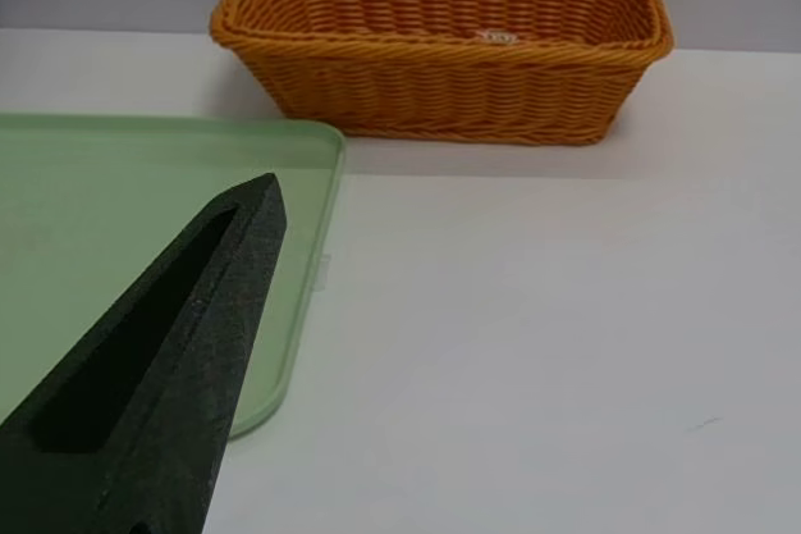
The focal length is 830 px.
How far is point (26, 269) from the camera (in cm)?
44.4
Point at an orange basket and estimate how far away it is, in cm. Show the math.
Location: (534, 72)
Endpoints: (210, 29), (669, 50)
Span in pixels = √((669 − 210)² + (50 − 29)²) = 459 px
Actual span ≈ 27.9 cm
Depth = focal length × actual span ÷ span in pixels = 830 × 27.9 ÷ 459 = 50.5 cm
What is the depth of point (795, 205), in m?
0.532
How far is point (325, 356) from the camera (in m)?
0.407
